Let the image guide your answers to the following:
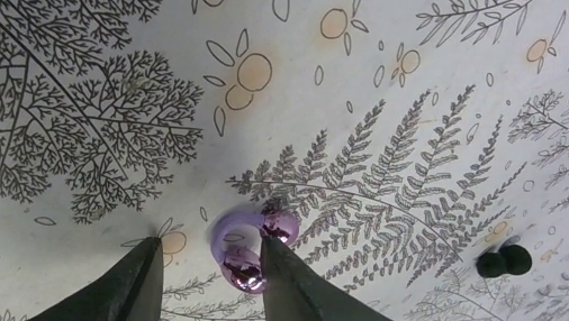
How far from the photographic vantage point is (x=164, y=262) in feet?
0.501

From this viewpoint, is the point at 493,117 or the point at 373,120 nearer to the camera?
the point at 373,120

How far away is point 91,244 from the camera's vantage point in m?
0.133

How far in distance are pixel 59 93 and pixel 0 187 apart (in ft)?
0.095

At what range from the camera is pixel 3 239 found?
0.385ft

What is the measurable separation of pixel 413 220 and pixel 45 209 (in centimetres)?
14.9

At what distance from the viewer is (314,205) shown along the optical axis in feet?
0.567

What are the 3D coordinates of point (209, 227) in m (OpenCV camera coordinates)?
(-0.024, 0.021, 0.153)

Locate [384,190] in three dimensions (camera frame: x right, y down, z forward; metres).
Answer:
(0.036, 0.011, 0.188)

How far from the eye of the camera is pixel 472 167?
20.9cm

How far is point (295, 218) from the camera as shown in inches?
6.55

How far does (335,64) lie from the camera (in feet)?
0.456

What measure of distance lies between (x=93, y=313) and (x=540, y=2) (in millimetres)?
160

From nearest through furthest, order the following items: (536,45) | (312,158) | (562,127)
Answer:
(312,158), (536,45), (562,127)

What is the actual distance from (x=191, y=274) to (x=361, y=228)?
7.1 cm

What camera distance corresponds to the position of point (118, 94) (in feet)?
0.364

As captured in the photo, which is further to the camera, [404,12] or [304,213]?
[304,213]

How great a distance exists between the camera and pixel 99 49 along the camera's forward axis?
0.103 metres

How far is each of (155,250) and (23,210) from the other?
3.5cm

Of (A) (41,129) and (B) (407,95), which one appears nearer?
(A) (41,129)

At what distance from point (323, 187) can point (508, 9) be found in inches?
3.08

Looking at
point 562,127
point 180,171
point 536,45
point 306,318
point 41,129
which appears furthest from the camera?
point 562,127

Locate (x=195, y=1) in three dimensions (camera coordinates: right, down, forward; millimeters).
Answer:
(-20, -35, 108)
